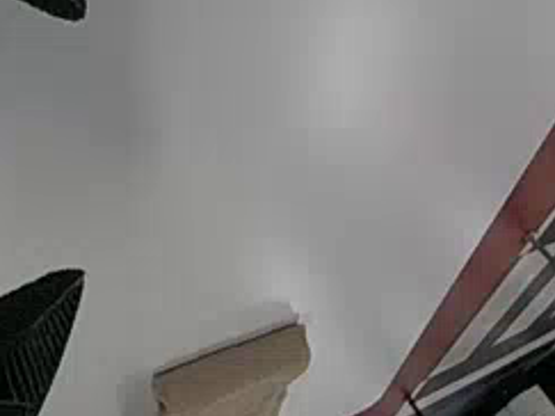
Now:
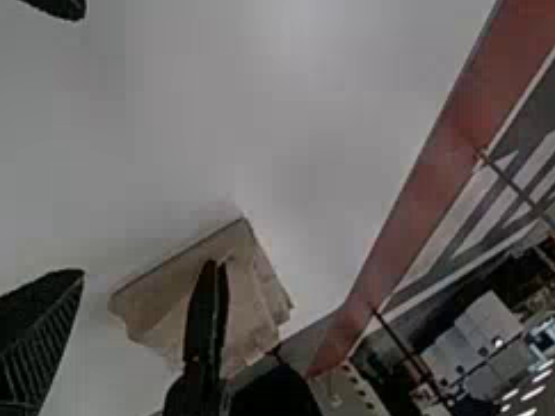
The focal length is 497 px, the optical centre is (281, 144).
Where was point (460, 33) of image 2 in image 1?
[525, 136]
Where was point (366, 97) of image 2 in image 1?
[421, 197]
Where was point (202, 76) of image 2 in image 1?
[252, 176]
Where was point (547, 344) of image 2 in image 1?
out of view
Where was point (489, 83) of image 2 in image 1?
[542, 164]
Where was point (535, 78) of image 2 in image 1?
out of view
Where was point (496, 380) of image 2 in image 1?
out of view
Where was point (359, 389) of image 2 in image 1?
out of view
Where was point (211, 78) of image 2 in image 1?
[261, 178]
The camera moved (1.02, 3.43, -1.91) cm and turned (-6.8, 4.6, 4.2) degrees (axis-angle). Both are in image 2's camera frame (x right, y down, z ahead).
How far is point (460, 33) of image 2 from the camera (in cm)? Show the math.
Match in image 1: (525, 136)
Lens distortion: small
Corrected for the turn = (525, 136) rotated by (6.8, -4.6, -4.2) degrees = (476, 62)
Shift in y = 62 - 33 = 29 px
Pixels from centre = 62 - 144 = -82 px
Depth = (focal length · move down - pixels from centre · move ahead) / shift = (497 · 3.43 - (-82) · (-1.91)) / 29 = (1704.71 - 156.62) / 29 = 1548.09 / 29 = 53.4 cm
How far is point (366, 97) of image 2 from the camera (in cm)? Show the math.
Match in image 1: (421, 197)
Lens distortion: small
Corrected for the turn = (421, 197) rotated by (6.8, -4.6, -4.2) degrees = (380, 129)
Shift in y = 129 - 97 = 32 px
Pixels from centre = 129 - 144 = -15 px
Depth = (focal length · move down - pixels from centre · move ahead) / shift = (497 · 3.43 - (-15) · (-1.91)) / 32 = (1704.71 - 28.65) / 32 = 1676.06 / 32 = 52.4 cm
